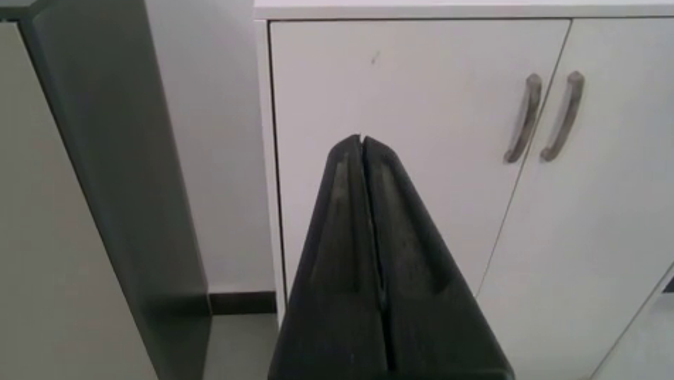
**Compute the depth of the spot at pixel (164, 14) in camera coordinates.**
It's about 59.9 centimetres away.

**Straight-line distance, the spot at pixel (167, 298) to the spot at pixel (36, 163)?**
My estimate is 34.4 centimetres.

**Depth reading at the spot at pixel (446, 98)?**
The spot at pixel (446, 98) sits about 44.4 centimetres away.

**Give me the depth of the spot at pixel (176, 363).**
Close to 76.1 centimetres.

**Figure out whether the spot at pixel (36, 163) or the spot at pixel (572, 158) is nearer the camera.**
Looks like the spot at pixel (36, 163).

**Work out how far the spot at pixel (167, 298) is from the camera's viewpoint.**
That's 71.2 centimetres.

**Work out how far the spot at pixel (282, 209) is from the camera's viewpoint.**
Estimated at 49.2 centimetres.

